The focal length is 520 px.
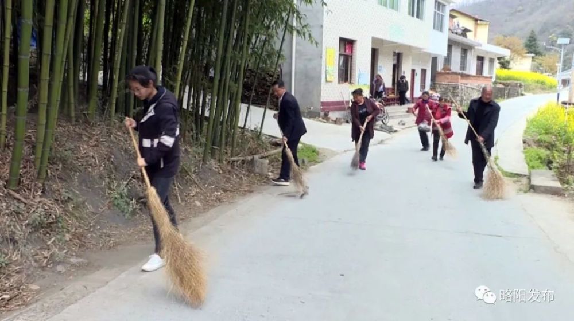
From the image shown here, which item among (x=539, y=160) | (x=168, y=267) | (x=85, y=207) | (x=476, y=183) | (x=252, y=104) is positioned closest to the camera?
(x=168, y=267)

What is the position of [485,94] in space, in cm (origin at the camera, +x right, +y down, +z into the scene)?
(281, -94, 737)

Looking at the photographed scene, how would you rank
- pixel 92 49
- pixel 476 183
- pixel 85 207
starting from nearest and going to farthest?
pixel 85 207, pixel 92 49, pixel 476 183

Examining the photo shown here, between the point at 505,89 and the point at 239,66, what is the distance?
3580cm

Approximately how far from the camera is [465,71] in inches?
1479

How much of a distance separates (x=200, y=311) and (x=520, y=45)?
72387mm

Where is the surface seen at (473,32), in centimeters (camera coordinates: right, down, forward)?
(1621, -1112, 4538)

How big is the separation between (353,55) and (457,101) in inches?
458

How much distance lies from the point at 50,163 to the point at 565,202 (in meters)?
6.08

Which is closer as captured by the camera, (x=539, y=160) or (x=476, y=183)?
(x=476, y=183)

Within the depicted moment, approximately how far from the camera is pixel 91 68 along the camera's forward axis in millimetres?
5680

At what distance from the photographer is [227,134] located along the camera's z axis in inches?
301

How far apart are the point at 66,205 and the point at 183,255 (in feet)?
5.45

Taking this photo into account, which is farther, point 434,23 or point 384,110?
point 434,23

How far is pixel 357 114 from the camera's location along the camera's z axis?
8664 millimetres

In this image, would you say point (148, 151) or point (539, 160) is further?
point (539, 160)

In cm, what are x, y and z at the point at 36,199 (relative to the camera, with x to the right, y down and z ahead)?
(-210, 33, 438)

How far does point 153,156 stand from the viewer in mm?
3914

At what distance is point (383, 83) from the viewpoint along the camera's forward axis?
19.7m

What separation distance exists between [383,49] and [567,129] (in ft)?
37.9

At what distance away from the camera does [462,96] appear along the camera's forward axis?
93.8 ft

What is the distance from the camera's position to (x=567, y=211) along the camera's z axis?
6.25 metres

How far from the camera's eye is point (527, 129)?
14.5 meters
